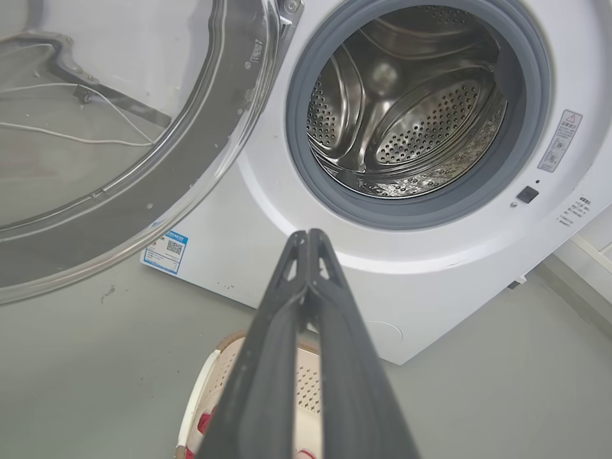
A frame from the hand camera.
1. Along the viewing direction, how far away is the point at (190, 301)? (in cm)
64 cm
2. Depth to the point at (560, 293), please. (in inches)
58 in
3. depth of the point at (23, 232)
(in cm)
24 cm
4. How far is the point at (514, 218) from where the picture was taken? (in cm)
47 cm
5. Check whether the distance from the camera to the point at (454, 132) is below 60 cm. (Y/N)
N
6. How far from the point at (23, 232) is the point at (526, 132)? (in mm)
551 mm
